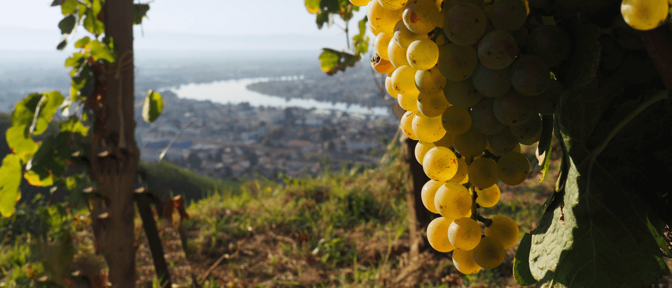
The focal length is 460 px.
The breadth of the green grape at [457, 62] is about 1.4 centimeters.
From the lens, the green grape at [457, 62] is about 16.3 centimeters away.
